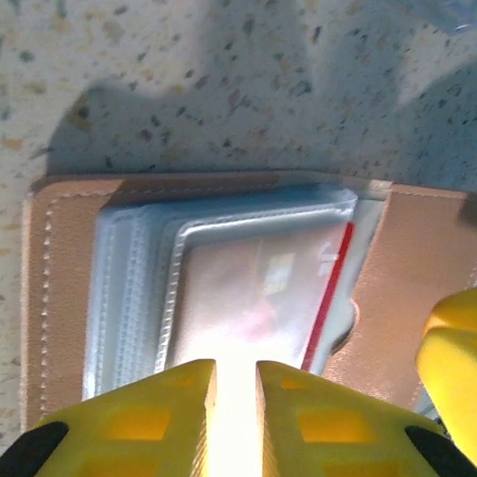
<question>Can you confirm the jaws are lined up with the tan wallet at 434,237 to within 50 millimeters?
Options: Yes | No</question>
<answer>No</answer>
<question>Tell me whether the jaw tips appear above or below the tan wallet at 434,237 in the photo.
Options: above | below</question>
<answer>below</answer>
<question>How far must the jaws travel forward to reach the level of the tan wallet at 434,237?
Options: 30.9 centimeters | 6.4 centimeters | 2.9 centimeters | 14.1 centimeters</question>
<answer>6.4 centimeters</answer>
